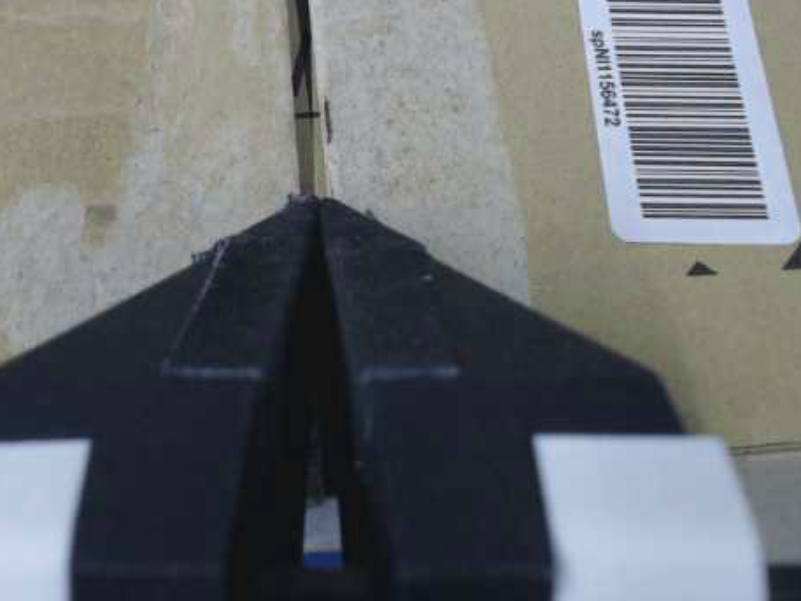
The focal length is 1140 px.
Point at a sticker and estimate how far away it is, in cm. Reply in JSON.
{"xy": [687, 132], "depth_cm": 19.3}
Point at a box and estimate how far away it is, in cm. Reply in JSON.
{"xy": [538, 149], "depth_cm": 18.9}
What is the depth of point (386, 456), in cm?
8.1
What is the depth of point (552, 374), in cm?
9.6
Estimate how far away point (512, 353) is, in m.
0.101
